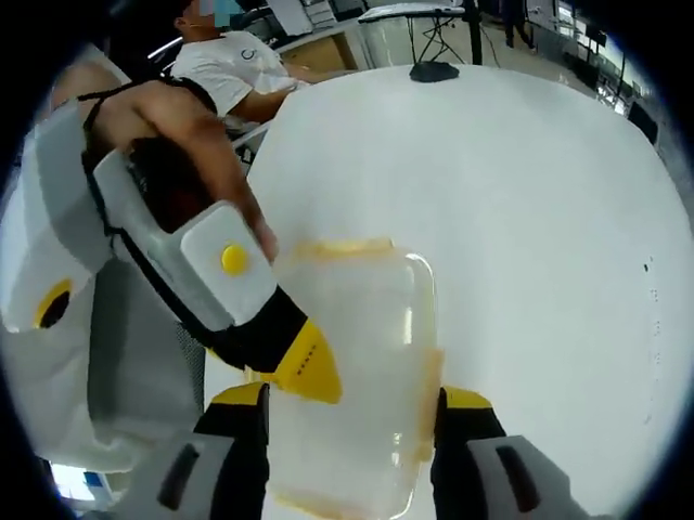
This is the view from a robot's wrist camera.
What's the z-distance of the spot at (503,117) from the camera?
It's 21.5cm away.
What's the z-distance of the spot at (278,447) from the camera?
It's 17.7cm away.
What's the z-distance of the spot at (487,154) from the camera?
It's 20.6cm away.
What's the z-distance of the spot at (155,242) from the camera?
It's 4.0cm away.
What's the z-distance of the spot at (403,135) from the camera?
It's 25.0cm away.
